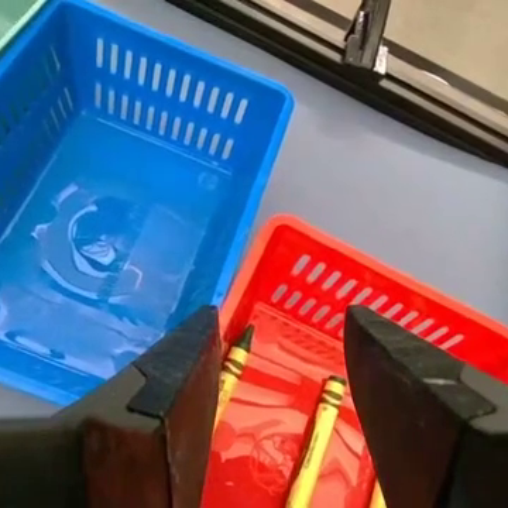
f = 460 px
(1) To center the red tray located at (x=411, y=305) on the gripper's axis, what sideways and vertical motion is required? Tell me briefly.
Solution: You'd move 5.7 cm to the right and 2.8 cm down.
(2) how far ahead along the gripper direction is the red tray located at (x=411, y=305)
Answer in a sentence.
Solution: Ignoring sideways offset, the red tray located at (x=411, y=305) is ahead of the fingertips along the gripper's pointing direction by 6.8 cm.
